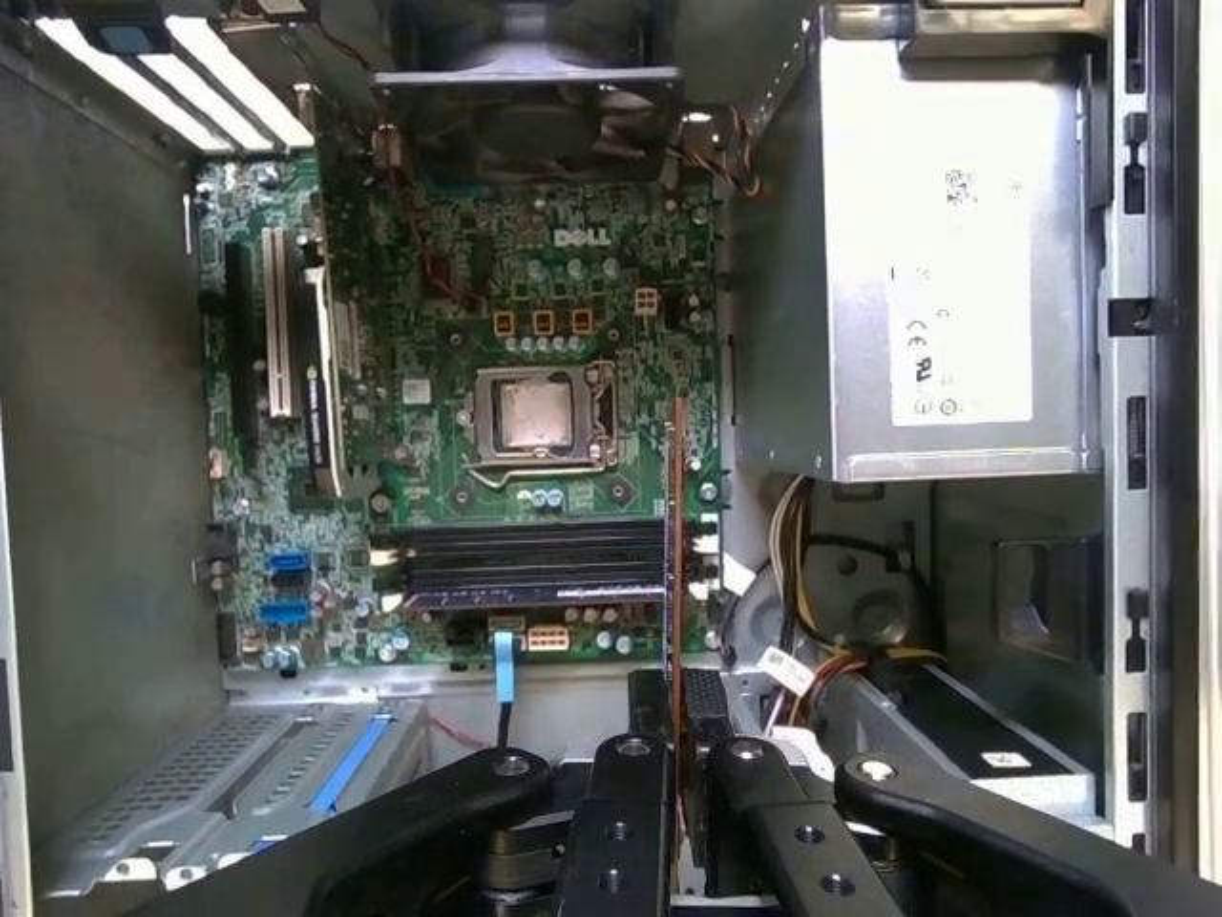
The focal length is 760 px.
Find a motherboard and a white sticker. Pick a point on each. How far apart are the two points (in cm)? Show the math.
Motherboard: at (451, 367), depth ≈ 35.9 cm
White sticker: at (961, 262), depth ≈ 22.0 cm
Gap in the image plane ≈ 18.0 cm
Depth gap = 35.9 − 22.0 = 13.9 cm
Distance = √(gap in the image plane² + depth gap²) = √(18.0² + 13.9²) = 22.7 cm
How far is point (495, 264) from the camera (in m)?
0.36
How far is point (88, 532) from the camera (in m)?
0.27
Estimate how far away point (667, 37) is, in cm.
22.1
